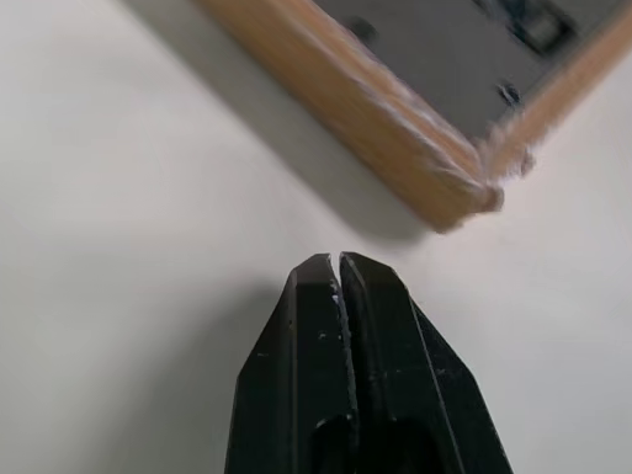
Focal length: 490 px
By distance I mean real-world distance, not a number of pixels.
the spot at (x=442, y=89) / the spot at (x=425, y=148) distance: 18 millimetres
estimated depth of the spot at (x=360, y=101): 111 millimetres
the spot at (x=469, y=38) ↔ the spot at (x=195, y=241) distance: 87 millimetres
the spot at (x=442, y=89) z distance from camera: 115 millimetres
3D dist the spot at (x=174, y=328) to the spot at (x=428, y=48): 89 millimetres
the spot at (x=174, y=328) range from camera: 98 millimetres
